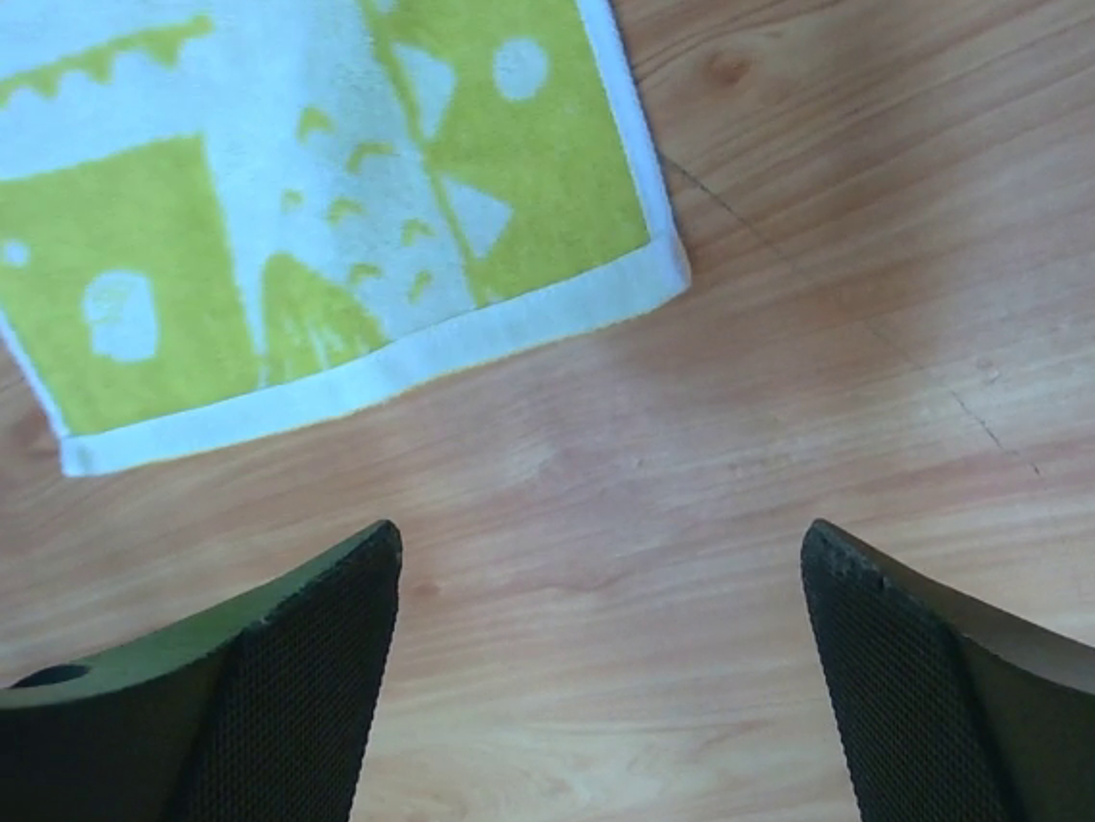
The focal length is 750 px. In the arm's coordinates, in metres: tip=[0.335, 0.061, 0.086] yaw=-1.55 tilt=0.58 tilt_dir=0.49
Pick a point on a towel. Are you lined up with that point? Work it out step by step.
Towel: at (293, 205)
Spot straight below the gripper: (672, 438)
Gap right in the image ≈ -0.109 m
Gap up in the image ≈ 0.062 m
Image right, in the arm's axes = (cos(yaw), sin(yaw)) = (cos(-1.55), sin(-1.55)) = (0.021, -1.000)
Image up, in the arm's axes = (-sin(yaw), cos(yaw)) = (1.000, 0.021)
Move = gap right × image right + gap up × image up = -0.109 × (0.021, -1.000) + 0.062 × (1.000, 0.021) = (0.060, 0.110) m
Target = tip + move = (0.335, 0.061) + (0.060, 0.110) = (0.395, 0.171) m
Length of the move = √(0.060² + 0.110²) = 0.125 m
Lined up (within 0.02 m)? 0.125 ≥ 0.02, so no
